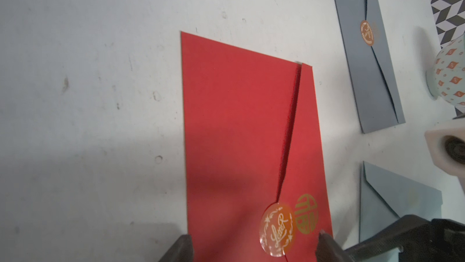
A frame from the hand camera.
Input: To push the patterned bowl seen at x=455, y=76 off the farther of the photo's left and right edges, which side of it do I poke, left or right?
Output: right
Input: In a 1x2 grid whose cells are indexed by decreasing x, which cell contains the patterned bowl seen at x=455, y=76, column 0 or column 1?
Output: column 0
